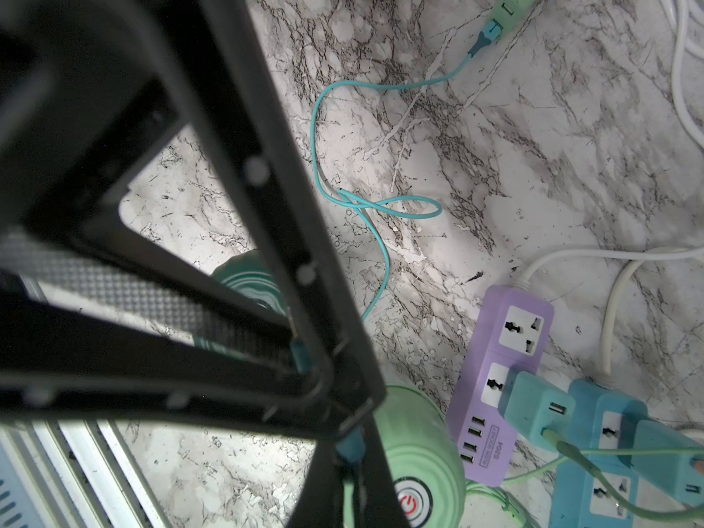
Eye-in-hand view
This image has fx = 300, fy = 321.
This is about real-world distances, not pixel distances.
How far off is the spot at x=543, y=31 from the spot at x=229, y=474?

52.0 centimetres

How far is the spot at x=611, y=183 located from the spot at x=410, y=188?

21.0 centimetres

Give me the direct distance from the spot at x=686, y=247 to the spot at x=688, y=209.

3.8 centimetres

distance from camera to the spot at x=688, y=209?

31.0 centimetres

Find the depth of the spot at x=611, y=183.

30.6 centimetres

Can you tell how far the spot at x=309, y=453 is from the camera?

28.4 centimetres

